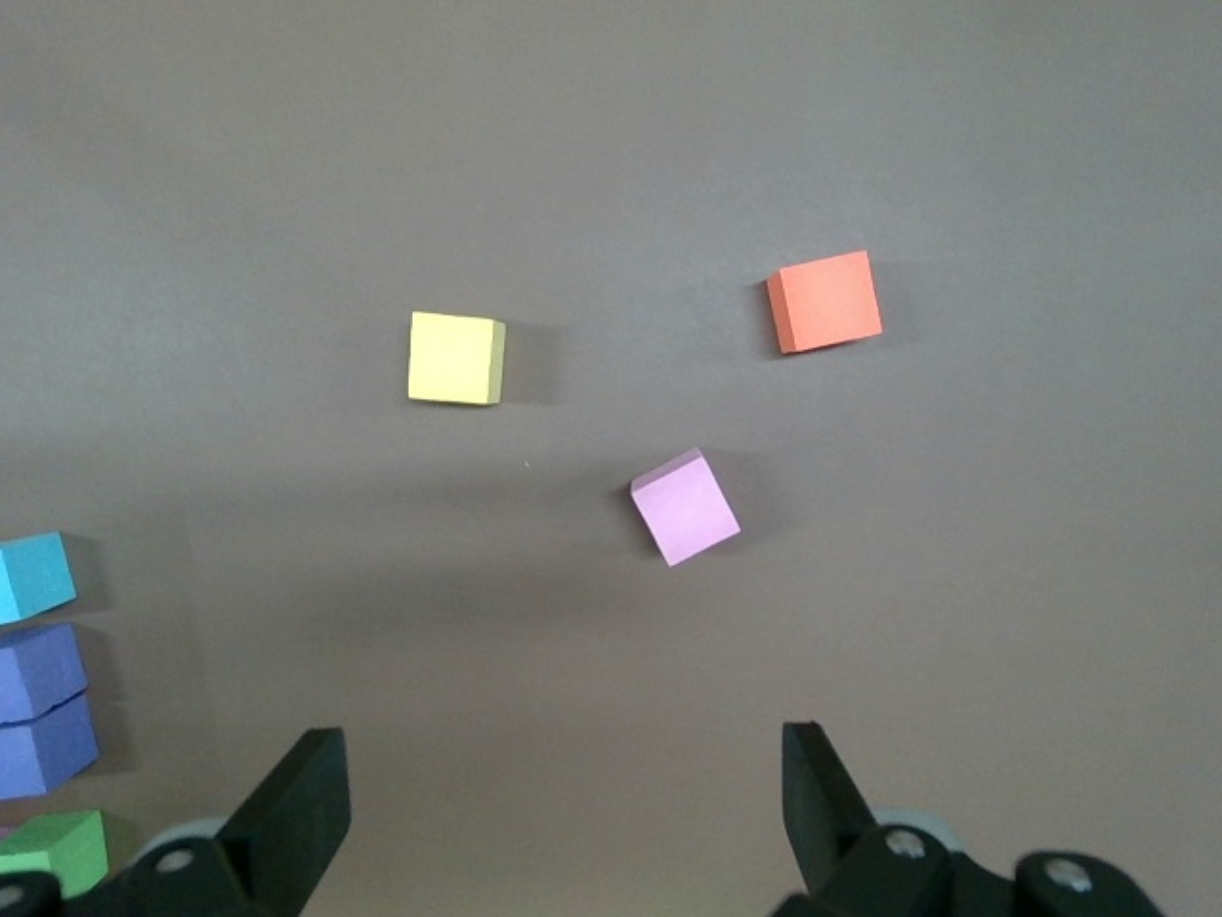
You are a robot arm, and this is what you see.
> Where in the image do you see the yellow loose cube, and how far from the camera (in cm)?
(455, 356), 53.1 centimetres
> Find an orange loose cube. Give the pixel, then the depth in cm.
(825, 304), 51.4 centimetres
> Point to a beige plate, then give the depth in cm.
I don't see any beige plate in this image.
